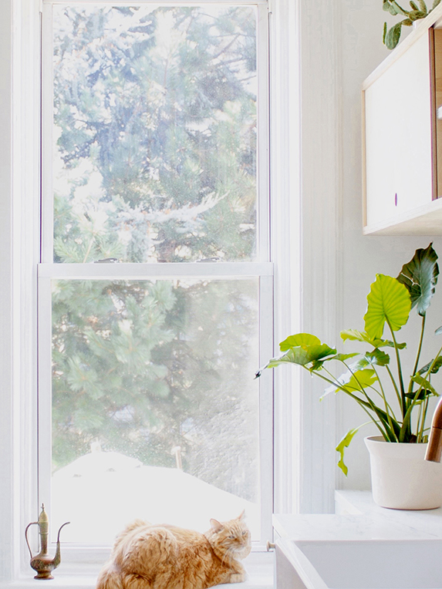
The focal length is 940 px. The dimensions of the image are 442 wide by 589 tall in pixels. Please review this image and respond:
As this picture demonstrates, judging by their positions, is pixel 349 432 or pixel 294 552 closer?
pixel 294 552

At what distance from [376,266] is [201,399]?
673 mm

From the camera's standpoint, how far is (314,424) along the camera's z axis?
2.82 m

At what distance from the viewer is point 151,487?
2953 mm

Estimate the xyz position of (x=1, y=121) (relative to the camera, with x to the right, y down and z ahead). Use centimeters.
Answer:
(-65, -51, 282)

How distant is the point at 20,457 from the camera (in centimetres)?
285

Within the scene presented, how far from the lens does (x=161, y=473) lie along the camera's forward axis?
296 cm

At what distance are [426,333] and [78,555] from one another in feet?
4.15

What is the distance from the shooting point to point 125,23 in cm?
311

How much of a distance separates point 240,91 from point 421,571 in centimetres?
168

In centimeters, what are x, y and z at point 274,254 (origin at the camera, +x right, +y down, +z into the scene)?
(17, -12, 307)

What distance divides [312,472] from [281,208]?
33.1 inches

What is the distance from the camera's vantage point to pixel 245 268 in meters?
3.04

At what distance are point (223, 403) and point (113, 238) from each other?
635 mm

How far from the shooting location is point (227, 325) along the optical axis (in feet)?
9.96

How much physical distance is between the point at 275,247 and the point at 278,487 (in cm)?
77

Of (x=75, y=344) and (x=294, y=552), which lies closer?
(x=294, y=552)

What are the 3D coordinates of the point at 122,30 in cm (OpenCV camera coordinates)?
(-32, -83, 311)

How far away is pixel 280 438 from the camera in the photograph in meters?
2.98

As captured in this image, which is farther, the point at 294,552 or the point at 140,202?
the point at 140,202

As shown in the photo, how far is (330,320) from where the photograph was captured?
285 cm
